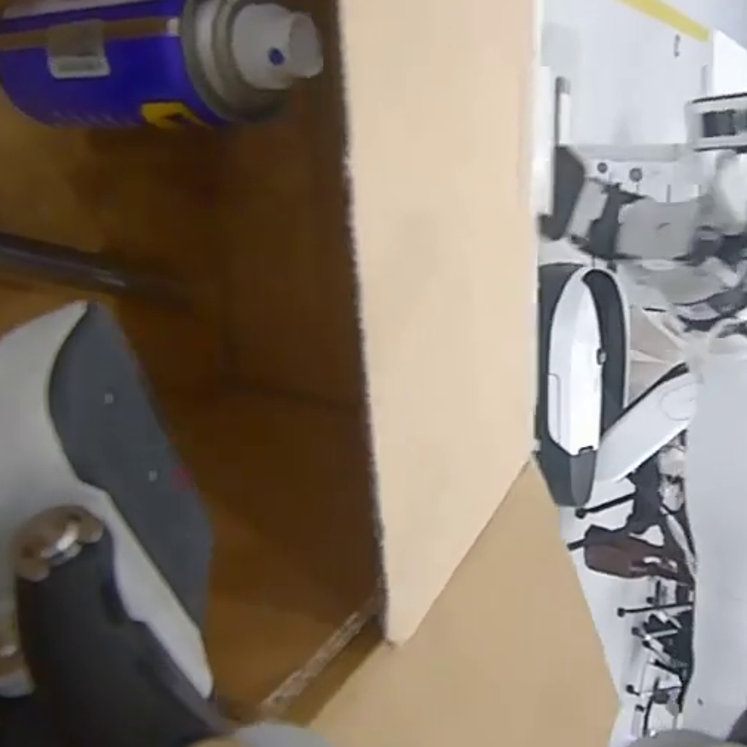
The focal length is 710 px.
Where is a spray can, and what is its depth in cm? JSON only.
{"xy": [188, 47], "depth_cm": 18.4}
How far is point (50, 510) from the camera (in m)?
0.080
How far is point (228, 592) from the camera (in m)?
0.203
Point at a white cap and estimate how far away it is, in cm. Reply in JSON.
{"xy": [272, 42], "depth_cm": 18.6}
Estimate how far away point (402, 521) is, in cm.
17.8
